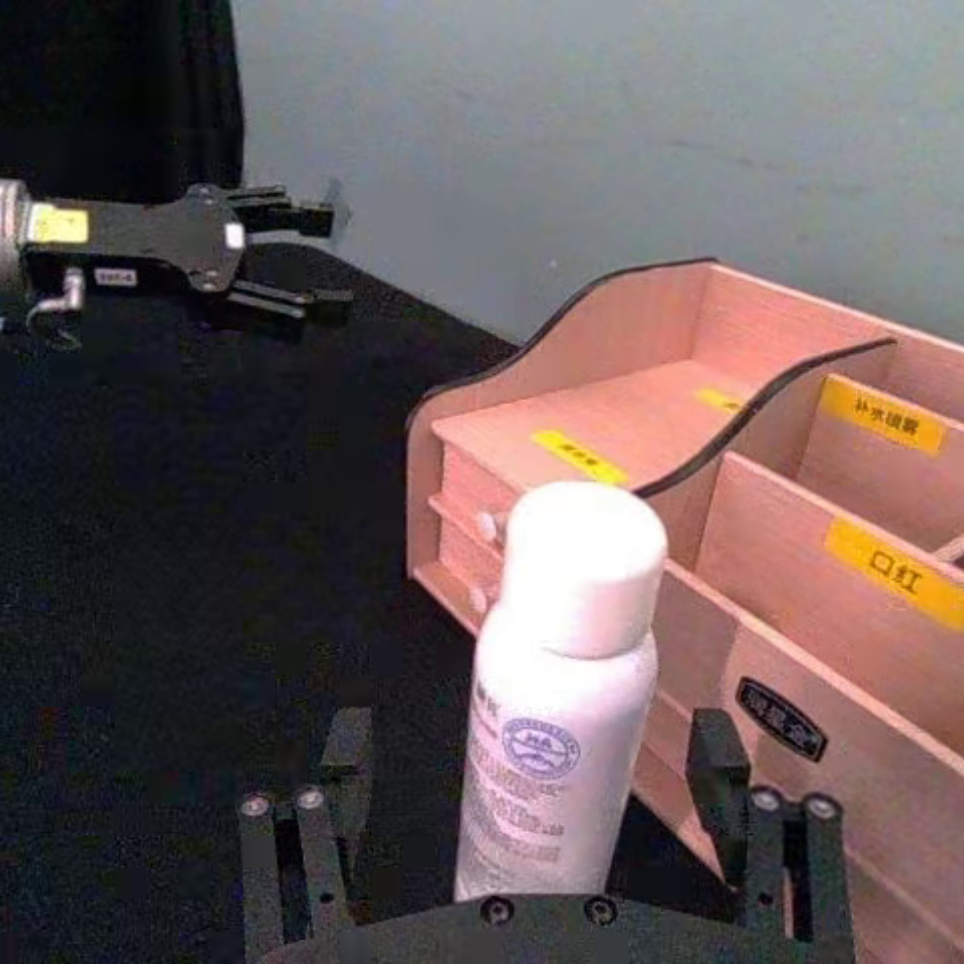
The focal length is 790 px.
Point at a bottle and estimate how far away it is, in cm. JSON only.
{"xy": [561, 683], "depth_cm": 17.2}
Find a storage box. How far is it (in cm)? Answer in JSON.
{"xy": [822, 543], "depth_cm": 26.9}
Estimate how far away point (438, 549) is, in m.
0.382
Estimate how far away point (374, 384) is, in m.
0.587
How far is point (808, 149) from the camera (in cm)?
43.9
